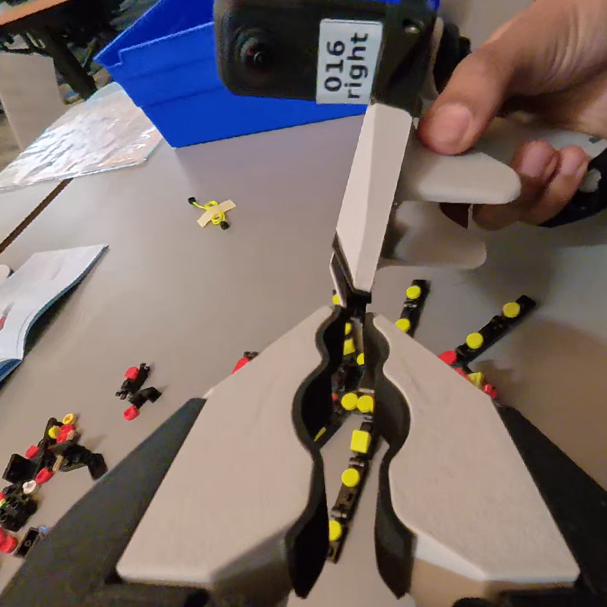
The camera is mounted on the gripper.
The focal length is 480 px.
Q: What is the depth value of point (352, 266)? A rough figure will do. Don't use digits.
A: Fifteen centimetres.
Q: Measure how much further back point (261, 169) is relative to point (379, 284). A rough figure will do. Don't use digits.
A: Sixteen centimetres.
Q: What distance is point (88, 351) from the camera at? A rough figure will do. Don't use digits.
A: Thirty-seven centimetres.
Q: Which one's nearer, point (0, 278) or point (75, 36)?
A: Point (0, 278).
